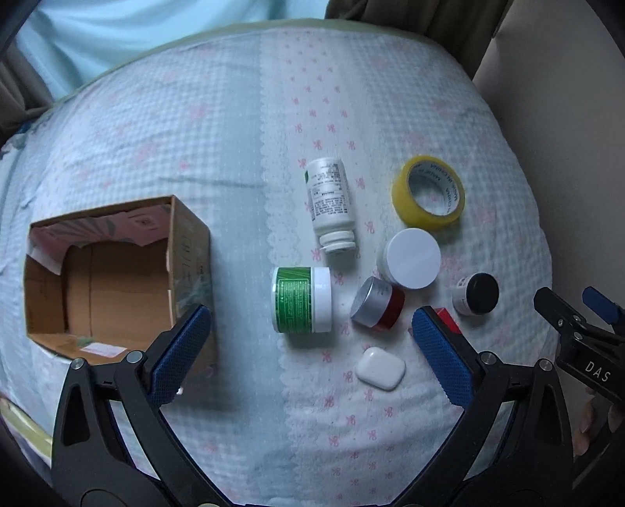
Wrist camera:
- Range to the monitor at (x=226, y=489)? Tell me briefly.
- I can't tell, because I don't see any monitor.
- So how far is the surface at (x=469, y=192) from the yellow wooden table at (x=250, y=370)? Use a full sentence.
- I don't see the yellow wooden table anywhere in the frame.
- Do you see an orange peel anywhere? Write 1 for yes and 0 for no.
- 0
- How far is the black-lidded jar at (x=476, y=293) located from the surface at (x=218, y=393)? Tell me briefly.
- Around 31.5 cm.
- Give a pixel on a white pill bottle, and its distance along the optical axis in cm.
- (x=330, y=203), 23.9 cm
- please estimate depth for the white-lidded jar at (x=411, y=263)
Tell me briefly.
- Somewhere near 23.1 cm.
- Locate a pale blue checked sheet and estimate the distance from the camera (cm).
- (x=195, y=129), 29.8 cm
